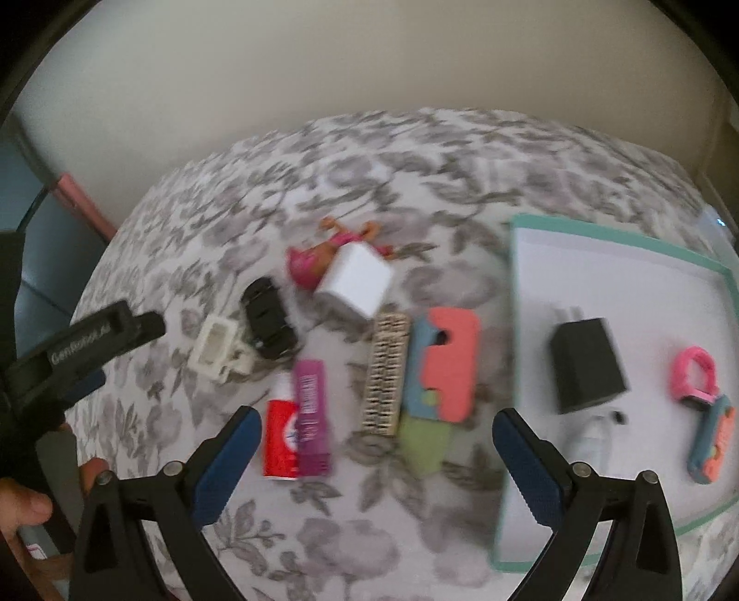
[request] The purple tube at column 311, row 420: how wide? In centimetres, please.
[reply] My estimate is 2.0cm.
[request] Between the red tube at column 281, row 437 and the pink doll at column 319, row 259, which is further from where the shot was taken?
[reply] The pink doll, it's more distant.
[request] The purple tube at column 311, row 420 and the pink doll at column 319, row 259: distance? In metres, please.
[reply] Just about 0.111m.
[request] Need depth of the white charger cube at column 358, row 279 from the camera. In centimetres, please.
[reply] It's about 17.9cm away.
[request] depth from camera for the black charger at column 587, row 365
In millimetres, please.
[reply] 124mm.
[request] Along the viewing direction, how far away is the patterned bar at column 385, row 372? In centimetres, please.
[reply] The patterned bar at column 385, row 372 sits about 16.8cm away.
